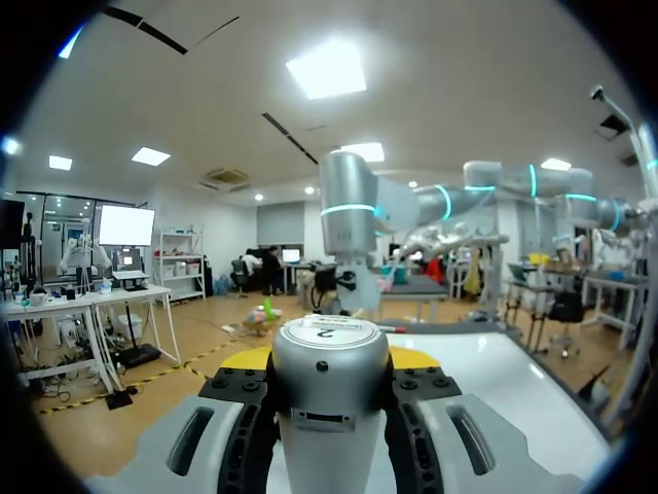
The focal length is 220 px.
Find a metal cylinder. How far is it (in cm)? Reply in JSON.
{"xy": [348, 184], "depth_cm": 35.6}
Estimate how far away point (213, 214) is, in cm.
471.6
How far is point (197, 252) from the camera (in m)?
4.392
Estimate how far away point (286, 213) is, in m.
5.391
